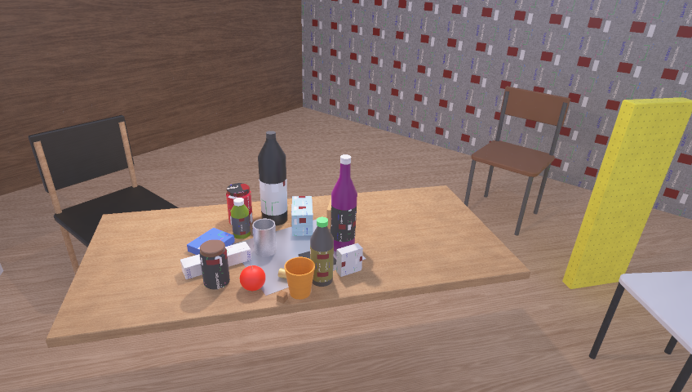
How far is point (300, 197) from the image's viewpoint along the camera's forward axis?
148.6 centimetres

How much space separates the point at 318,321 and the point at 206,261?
115.9cm

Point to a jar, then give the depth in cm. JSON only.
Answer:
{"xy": [214, 264], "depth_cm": 113.3}

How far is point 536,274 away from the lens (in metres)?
2.565

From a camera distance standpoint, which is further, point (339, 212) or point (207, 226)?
point (207, 226)

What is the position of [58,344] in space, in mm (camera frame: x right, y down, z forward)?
(-667, 343, 1022)

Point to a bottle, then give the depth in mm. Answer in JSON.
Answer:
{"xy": [343, 207], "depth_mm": 1269}

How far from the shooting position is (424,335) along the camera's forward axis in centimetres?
211.7

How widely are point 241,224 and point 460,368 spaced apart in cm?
121.6

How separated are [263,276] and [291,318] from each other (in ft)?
3.585

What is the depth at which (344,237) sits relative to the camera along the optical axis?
4.325ft

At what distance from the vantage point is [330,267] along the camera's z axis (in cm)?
118.7

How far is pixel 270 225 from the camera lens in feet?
4.360

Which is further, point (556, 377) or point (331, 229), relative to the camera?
point (556, 377)

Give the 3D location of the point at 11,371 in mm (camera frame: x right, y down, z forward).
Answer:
(-1410, 737, 1856)

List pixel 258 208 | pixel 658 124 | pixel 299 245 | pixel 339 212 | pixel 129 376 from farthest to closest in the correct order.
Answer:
pixel 658 124
pixel 129 376
pixel 258 208
pixel 299 245
pixel 339 212

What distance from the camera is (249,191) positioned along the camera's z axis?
1.426 meters

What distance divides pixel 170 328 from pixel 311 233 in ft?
1.662

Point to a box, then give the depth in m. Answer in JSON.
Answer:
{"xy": [302, 216], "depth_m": 1.384}

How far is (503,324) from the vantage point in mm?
2198
